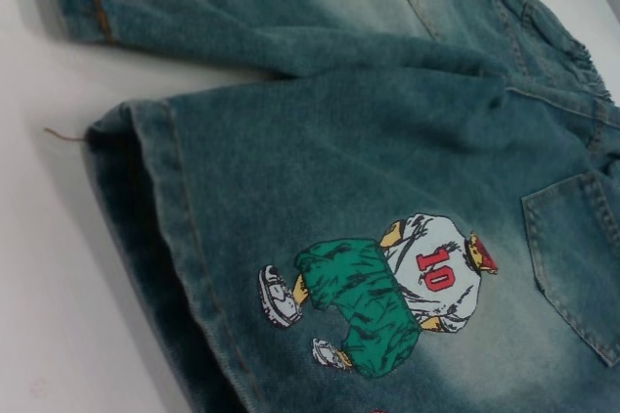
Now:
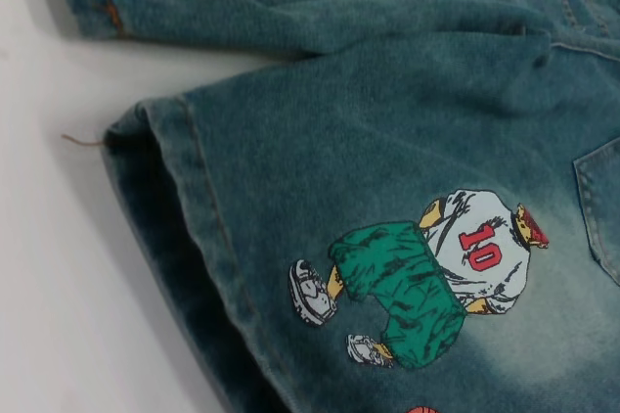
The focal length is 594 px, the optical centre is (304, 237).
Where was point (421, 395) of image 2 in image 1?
[379, 402]
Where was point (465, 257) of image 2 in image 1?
[421, 277]
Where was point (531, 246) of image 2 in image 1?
[482, 271]
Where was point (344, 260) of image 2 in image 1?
[310, 270]
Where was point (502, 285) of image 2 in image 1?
[454, 306]
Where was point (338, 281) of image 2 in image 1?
[303, 289]
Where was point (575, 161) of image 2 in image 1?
[523, 198]
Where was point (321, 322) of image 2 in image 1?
[288, 324]
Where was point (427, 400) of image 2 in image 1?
[384, 407]
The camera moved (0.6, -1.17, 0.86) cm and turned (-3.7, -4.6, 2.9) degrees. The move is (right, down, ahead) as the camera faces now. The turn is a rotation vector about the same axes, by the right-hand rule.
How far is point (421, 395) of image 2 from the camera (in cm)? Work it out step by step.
Same point in image 1: (379, 402)
Lens distortion: small
Corrected for the turn = (379, 402) rotated by (3.7, 4.6, -2.9) degrees = (434, 358)
Parallax in y = 358 - 395 = -37 px
Pixels from centre = 358 - 237 = 121 px
Depth = (focal length * move down - pixels from centre * move ahead) / parallax = (594 * (-1.17) - 121 * 0.86) / (-37) = (-694.98 - 104.06) / (-37) = -799.04 / (-37) = 21.6 cm
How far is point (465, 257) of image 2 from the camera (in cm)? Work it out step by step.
Same point in image 1: (421, 277)
Lens distortion: small
Corrected for the turn = (421, 277) rotated by (3.7, 4.6, -2.9) degrees = (472, 232)
Parallax in y = 232 - 257 = -25 px
Pixels from centre = 232 - 237 = -5 px
Depth = (focal length * move down - pixels from centre * move ahead) / parallax = (594 * (-1.17) - (-5) * 0.86) / (-25) = (-694.98 - (-4.3)) / (-25) = -690.68 / (-25) = 27.6 cm
